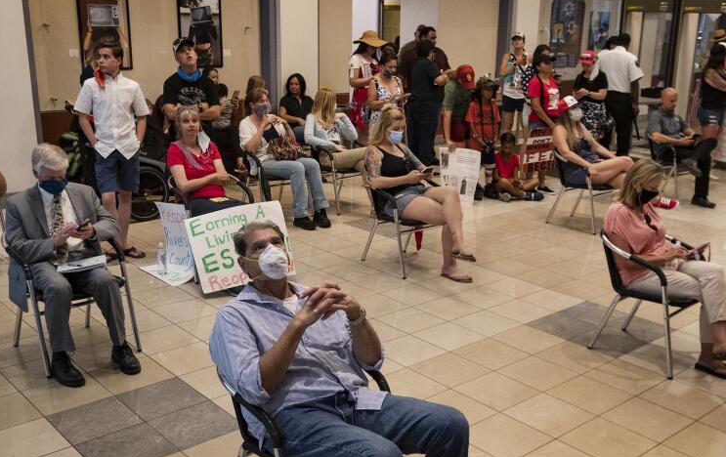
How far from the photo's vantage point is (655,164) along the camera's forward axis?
457 cm

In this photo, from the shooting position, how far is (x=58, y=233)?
14.3ft

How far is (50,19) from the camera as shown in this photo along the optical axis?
27.3 ft

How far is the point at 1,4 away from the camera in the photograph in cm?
772

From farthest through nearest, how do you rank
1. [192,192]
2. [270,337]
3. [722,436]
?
[192,192], [722,436], [270,337]

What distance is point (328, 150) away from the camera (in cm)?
817

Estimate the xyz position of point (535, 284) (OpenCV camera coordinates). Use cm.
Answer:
(133, 43, 607)

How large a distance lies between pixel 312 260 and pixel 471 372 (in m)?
2.37

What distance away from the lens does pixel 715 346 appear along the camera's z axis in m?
4.48

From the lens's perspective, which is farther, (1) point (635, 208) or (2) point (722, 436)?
(1) point (635, 208)

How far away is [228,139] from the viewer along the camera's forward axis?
811cm

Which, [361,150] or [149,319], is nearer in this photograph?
[149,319]

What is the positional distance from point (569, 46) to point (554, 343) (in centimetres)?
1014

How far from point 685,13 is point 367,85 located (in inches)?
220

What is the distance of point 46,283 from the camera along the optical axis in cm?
425

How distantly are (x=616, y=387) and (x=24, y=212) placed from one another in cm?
336

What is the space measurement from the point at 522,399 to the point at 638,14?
39.0ft

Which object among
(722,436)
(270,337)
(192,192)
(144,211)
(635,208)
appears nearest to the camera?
(270,337)

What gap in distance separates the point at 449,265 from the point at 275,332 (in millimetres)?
3491

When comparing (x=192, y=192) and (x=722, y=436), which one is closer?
(x=722, y=436)

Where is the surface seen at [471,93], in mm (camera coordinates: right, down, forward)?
(1235, -1527, 9096)

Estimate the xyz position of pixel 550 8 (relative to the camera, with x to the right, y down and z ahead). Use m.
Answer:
(3.14, -3.66, 13.42)

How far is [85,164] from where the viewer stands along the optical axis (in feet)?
23.8
